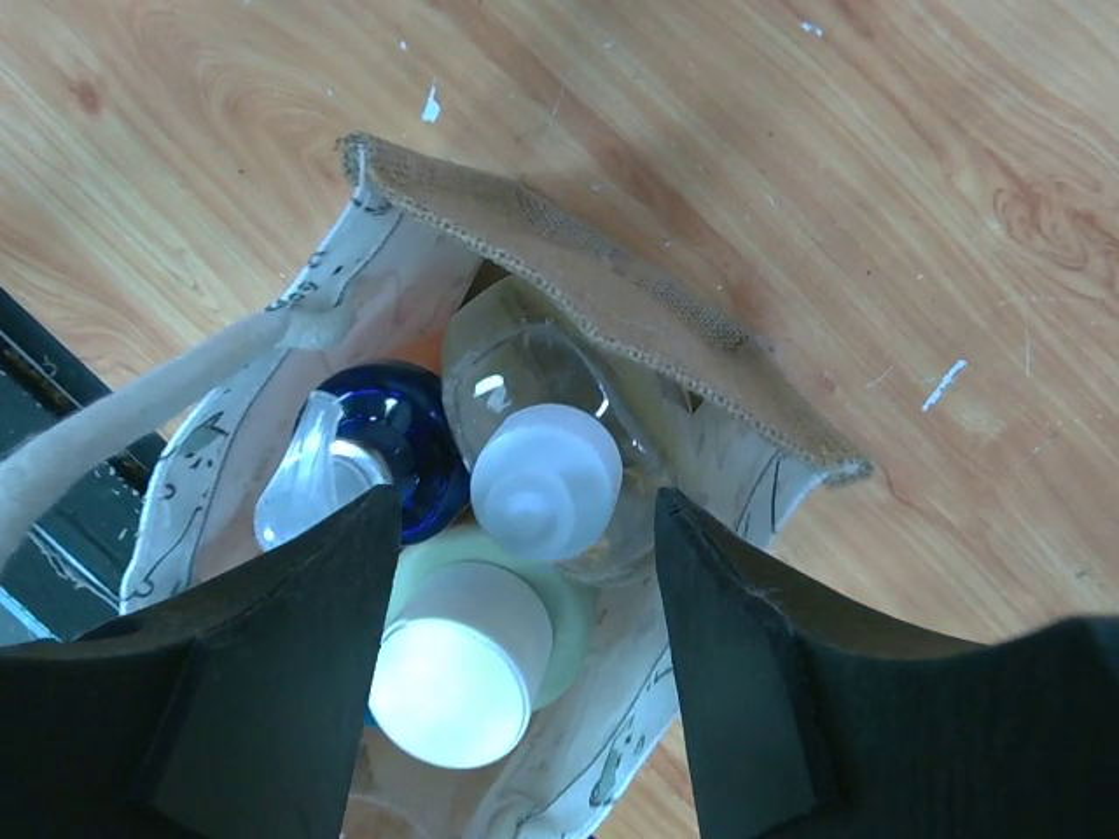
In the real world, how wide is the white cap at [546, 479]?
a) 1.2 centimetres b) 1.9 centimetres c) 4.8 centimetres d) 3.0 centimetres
d) 3.0 centimetres
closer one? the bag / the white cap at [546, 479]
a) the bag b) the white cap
b) the white cap
